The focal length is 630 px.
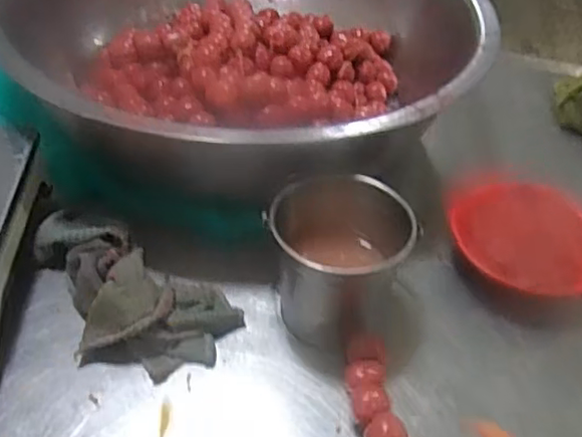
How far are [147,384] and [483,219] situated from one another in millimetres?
425

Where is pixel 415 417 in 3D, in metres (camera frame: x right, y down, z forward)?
(0.111, 0.177, 0.550)

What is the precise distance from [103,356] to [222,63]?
42.3cm

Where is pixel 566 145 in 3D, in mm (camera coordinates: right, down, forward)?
(405, -107, 918)

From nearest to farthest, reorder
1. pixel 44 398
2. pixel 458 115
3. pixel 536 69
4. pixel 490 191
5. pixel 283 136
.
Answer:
pixel 44 398 < pixel 283 136 < pixel 490 191 < pixel 458 115 < pixel 536 69

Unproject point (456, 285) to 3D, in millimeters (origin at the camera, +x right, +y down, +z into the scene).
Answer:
(188, 77, 709)

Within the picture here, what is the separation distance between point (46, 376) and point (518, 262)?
521 millimetres

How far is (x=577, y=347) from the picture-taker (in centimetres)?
65.0

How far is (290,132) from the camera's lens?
0.648 metres

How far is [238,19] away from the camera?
900 mm

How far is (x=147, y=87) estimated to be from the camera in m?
0.854

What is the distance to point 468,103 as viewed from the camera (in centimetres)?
98.5

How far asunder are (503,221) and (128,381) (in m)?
0.455

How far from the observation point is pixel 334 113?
0.833 meters

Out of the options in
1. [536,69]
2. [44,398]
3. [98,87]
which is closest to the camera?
[44,398]

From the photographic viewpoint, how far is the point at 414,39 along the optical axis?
94.9 cm

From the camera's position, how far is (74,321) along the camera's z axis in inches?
25.34

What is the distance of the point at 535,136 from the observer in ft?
3.091

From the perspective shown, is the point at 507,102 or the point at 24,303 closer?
the point at 24,303

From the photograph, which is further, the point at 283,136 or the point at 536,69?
the point at 536,69

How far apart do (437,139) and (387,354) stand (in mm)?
434

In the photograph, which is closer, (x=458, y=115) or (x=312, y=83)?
(x=312, y=83)

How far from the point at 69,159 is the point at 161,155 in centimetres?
10.6
